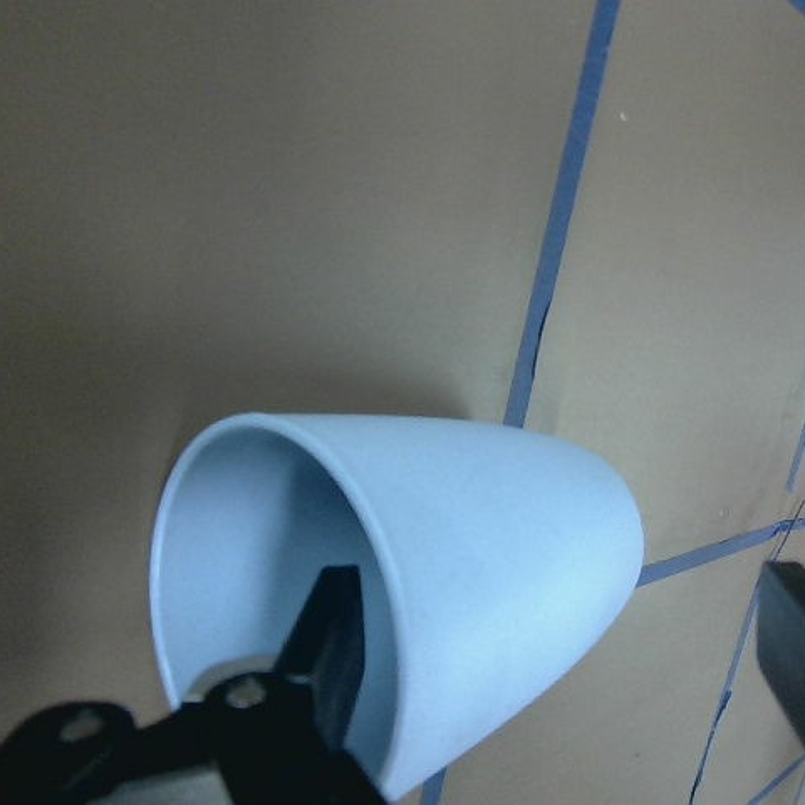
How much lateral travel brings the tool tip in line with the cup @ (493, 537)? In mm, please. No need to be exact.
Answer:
Left: 14 mm.
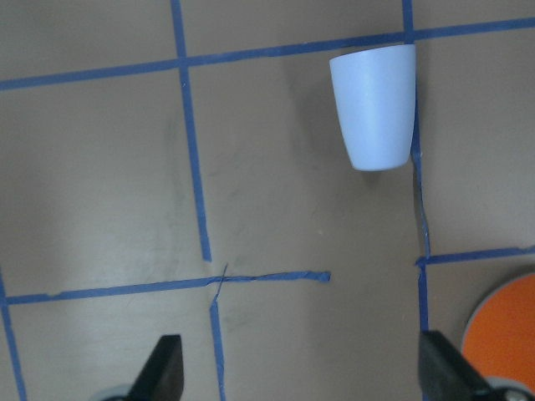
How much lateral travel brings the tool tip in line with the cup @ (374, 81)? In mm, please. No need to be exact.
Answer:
Right: 78 mm.
